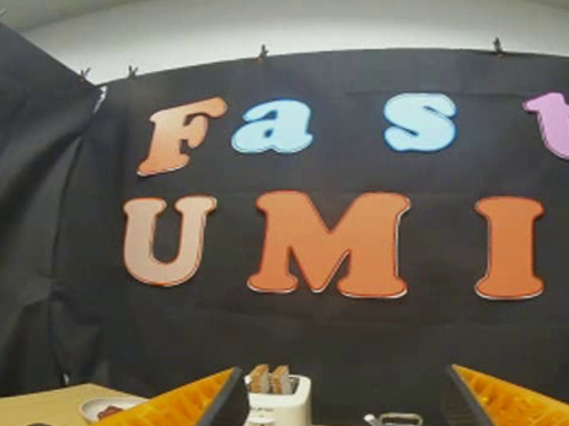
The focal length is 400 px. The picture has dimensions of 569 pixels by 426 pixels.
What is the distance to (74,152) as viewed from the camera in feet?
4.076

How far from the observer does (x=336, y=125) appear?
107.5 centimetres

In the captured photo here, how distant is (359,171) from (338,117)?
0.646 ft

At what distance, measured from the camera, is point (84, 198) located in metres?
1.191

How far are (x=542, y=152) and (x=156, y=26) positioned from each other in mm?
1931

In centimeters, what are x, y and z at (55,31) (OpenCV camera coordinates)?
(-151.0, -134.3, 202.4)

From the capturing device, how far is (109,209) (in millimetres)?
1201

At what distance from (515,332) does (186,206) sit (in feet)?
3.112

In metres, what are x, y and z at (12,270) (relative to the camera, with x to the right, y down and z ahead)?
(-0.800, 0.175, 0.967)

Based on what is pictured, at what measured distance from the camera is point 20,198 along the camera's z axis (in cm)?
102.8

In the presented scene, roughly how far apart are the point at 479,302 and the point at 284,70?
94.4 cm

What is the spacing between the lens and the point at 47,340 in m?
1.004

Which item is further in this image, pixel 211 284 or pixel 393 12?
pixel 393 12

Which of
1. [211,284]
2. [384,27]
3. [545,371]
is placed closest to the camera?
[545,371]

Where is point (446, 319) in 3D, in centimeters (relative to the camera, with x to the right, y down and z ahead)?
(37.6, 28.7, 85.7)

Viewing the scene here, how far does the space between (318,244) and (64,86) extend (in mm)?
1085

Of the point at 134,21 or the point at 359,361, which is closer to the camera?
the point at 359,361

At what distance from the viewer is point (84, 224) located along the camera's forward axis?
116.3cm

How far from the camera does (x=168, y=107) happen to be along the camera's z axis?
125.9 centimetres

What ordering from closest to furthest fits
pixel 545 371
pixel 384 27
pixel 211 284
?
pixel 545 371 < pixel 211 284 < pixel 384 27

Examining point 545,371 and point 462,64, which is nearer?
point 545,371

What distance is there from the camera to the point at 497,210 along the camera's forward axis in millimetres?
897

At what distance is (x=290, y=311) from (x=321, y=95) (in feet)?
2.275
